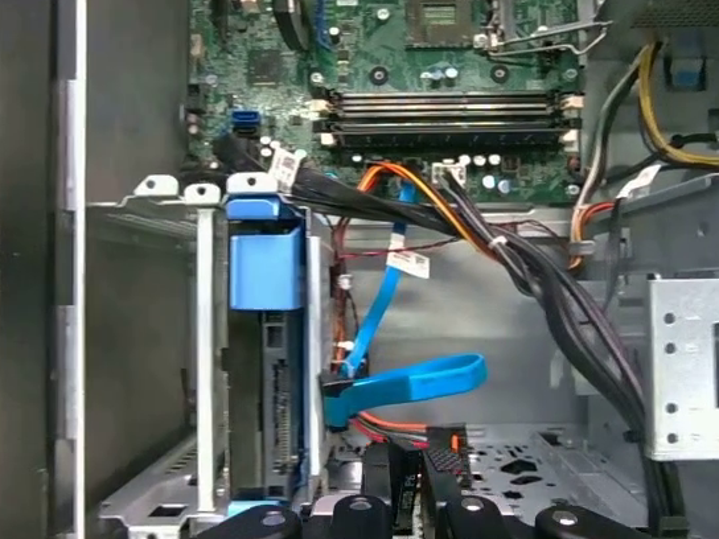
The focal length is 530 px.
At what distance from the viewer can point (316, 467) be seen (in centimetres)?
19.2

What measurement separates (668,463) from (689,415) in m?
0.03

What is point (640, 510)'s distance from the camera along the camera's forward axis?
21.8 centimetres

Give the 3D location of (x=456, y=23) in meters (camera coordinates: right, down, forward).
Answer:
(0.060, -0.153, 0.321)

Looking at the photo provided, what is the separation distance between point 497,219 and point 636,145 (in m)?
0.10

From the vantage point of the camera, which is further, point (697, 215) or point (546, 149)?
point (546, 149)

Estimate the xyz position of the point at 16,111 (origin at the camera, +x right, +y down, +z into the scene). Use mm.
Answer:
(-112, -52, 173)

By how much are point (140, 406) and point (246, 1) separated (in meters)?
0.24

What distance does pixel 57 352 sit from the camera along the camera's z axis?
17.4 cm

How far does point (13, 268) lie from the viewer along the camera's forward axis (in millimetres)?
171

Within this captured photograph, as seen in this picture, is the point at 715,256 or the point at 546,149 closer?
the point at 715,256

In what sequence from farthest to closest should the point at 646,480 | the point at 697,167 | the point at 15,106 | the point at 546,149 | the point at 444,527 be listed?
the point at 546,149 > the point at 697,167 > the point at 646,480 > the point at 15,106 > the point at 444,527

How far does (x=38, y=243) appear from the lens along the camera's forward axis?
0.17 metres

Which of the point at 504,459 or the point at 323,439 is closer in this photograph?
the point at 323,439

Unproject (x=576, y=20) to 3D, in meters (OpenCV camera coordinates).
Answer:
(0.130, -0.149, 0.307)

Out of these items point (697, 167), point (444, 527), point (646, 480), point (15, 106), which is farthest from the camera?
point (697, 167)

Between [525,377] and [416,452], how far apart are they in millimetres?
195

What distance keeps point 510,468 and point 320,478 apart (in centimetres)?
13.3

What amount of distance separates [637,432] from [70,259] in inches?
8.55

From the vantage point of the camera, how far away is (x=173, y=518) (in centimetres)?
18.8

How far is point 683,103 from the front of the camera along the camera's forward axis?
1.069ft

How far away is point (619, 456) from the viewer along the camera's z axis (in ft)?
0.91

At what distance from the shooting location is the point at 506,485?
260 millimetres
